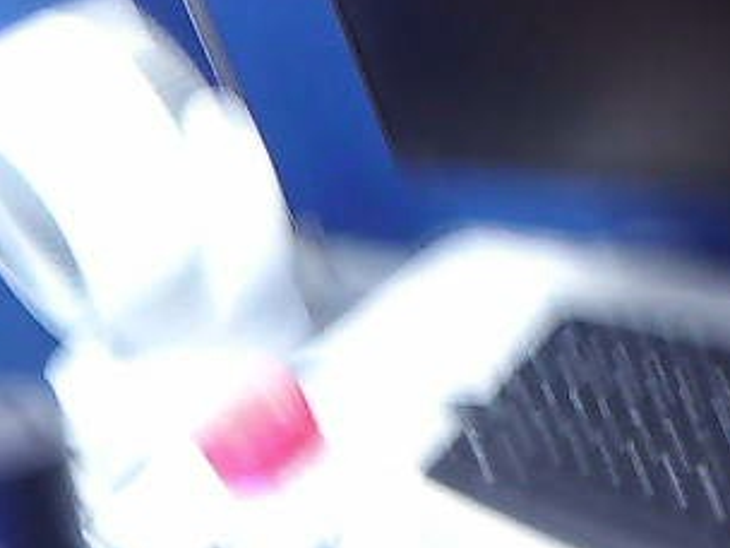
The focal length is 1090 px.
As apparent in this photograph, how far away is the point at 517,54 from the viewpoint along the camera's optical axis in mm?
516

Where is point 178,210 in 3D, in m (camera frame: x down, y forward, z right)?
(-0.042, 0.727, -0.123)

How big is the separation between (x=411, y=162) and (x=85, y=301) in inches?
10.62

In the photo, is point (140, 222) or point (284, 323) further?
point (284, 323)

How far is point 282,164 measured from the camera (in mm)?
1020

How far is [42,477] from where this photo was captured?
37.8 cm

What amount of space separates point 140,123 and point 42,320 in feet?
0.859

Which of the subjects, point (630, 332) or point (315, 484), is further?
point (630, 332)

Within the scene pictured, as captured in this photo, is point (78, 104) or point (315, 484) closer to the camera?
point (315, 484)

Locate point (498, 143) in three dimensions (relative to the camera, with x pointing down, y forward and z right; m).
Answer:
(-0.068, 0.565, 0.069)

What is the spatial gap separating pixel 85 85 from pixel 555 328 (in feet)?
1.112

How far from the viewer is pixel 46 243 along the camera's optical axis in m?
0.754

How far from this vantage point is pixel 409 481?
0.602m

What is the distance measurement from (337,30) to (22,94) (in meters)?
0.254

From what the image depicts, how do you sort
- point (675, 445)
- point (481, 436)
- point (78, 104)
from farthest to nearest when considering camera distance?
1. point (78, 104)
2. point (481, 436)
3. point (675, 445)

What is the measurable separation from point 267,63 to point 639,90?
0.519 metres

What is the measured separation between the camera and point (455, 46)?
1.782 ft

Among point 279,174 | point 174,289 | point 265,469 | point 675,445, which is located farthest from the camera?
point 279,174

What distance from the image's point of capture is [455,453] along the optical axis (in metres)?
0.577

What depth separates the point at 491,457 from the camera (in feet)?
1.836

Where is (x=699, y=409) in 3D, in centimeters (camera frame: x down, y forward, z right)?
(6.6, 52.4, 16.3)

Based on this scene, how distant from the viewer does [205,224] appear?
0.745 m

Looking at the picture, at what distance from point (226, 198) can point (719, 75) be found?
37.6 centimetres
